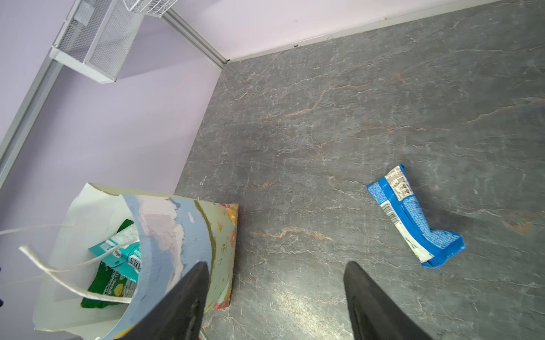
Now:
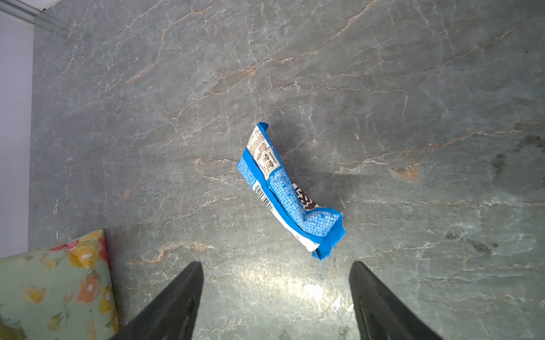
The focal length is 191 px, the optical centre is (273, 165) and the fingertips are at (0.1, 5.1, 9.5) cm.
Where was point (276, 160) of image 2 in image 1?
[411, 190]
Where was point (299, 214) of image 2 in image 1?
[427, 227]
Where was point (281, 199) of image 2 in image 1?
[412, 214]
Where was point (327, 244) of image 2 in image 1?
[442, 256]
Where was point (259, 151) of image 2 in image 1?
[398, 181]
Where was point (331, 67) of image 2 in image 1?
[459, 141]
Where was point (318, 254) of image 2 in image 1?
[430, 264]
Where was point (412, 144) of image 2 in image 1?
[526, 208]
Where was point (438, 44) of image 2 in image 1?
out of view
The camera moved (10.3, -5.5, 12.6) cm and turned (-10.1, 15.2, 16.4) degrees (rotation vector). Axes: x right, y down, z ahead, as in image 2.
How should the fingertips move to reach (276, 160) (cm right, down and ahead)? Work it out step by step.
Match in image 1: (411, 190)
Lens distortion: small
With the camera's turn undone = (411, 190) rotated by (10.1, -15.2, -16.4) degrees = (343, 127)
Shift in x = 343 - 276 = 67 px
Pixels from centre = 343 - 273 = 70 px
Depth = (focal length * move right - pixels from centre * move ahead) / shift = (191 * 10.3 - 70 * 12.6) / 67 = (1967.3 - 882) / 67 = 1085.3 / 67 = 16.2 cm
Right of the camera = (x - centre x) * depth / focal length = (276 - 273) * 16.2 / 191 = 0.3 cm
Down from the camera = (y - centre y) * depth / focal length = (160 - 165) * 16.2 / 191 = -0.4 cm
From the fingertips = (right, down, depth) - fingertips = (0.3, -0.4, 16.2) - (0.1, 5.1, 9.5) = (0.2, -5.5, 6.7) cm
Would the fingertips close on that exact spot? no
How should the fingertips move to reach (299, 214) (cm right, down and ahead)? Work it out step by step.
Match in image 1: (427, 227)
Lens distortion: small
With the camera's turn undone = (427, 227) rotated by (10.1, -15.2, -16.4) degrees = (360, 154)
Shift in x = 360 - 299 = 61 px
Pixels from centre = 360 - 273 = 87 px
Depth = (focal length * move right - pixels from centre * move ahead) / shift = (191 * 10.3 - 87 * 12.6) / 61 = (1967.3 - 1096.2) / 61 = 871.1 / 61 = 14.3 cm
Right of the camera ~ 1.9 cm
Down from the camera ~ 3.4 cm
From the fingertips = (right, down, depth) - fingertips = (1.9, 3.4, 14.3) - (0.1, 5.1, 9.5) = (1.8, -1.7, 4.8) cm
Would the fingertips close on that exact spot? no
